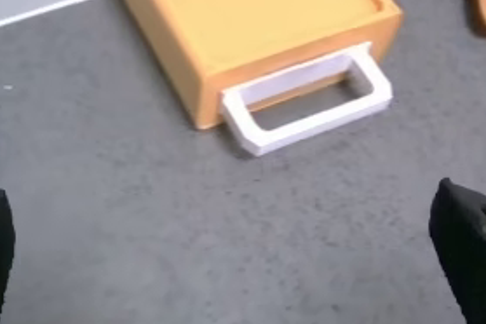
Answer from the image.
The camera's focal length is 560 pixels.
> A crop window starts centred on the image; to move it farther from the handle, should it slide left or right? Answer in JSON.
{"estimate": "left"}
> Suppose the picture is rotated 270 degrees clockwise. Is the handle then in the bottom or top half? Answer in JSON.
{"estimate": "top"}
